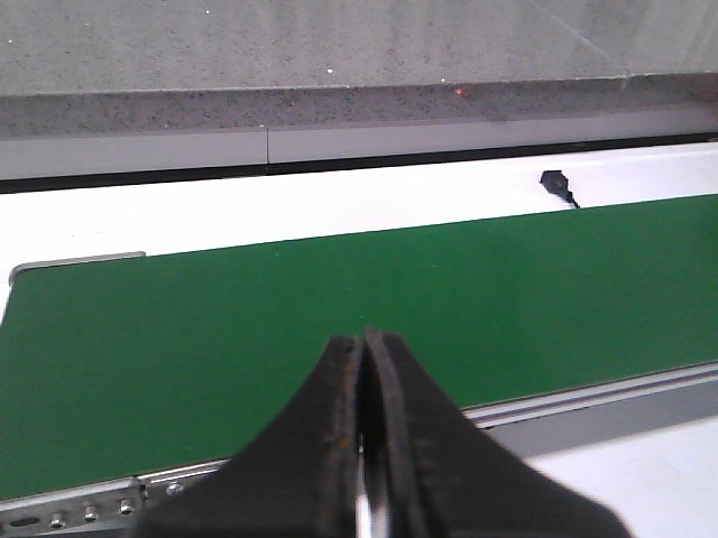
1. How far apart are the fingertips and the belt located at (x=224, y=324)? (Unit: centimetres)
23.1
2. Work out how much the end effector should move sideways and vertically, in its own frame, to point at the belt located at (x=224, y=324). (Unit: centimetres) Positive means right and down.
(-7.8, 8.9)
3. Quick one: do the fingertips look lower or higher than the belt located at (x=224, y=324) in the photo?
lower
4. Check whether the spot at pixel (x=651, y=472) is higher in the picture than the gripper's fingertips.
no
